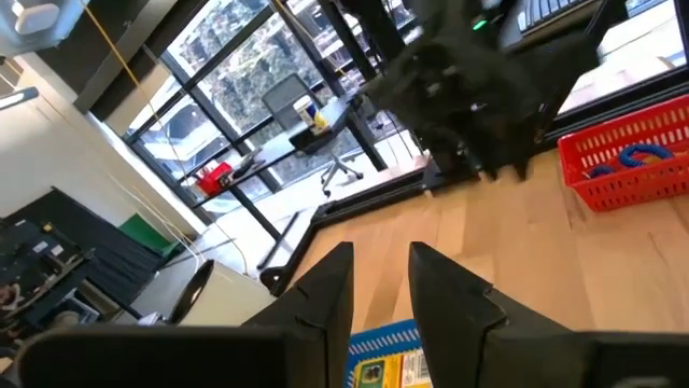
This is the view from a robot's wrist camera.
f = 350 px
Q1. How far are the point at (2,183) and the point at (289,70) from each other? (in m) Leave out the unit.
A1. 3.08

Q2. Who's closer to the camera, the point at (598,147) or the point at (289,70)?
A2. point at (598,147)

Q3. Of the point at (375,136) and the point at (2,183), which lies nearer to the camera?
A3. point at (375,136)

